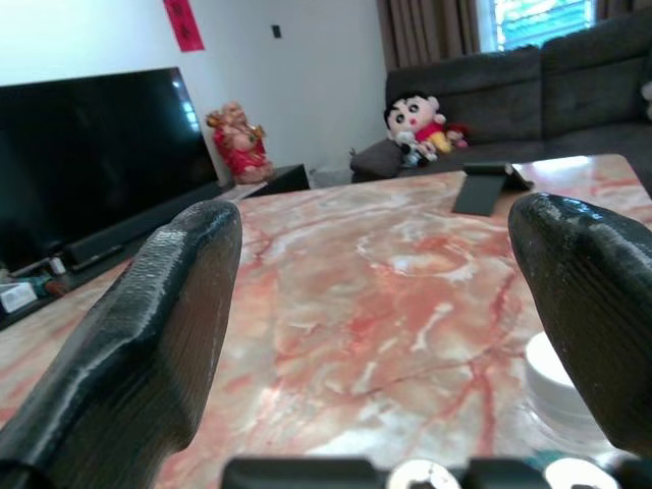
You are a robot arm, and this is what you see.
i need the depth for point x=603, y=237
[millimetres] 69
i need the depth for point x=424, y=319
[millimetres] 385
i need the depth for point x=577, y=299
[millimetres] 75
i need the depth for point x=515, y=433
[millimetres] 253
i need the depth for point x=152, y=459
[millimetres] 64
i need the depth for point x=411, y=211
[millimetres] 666
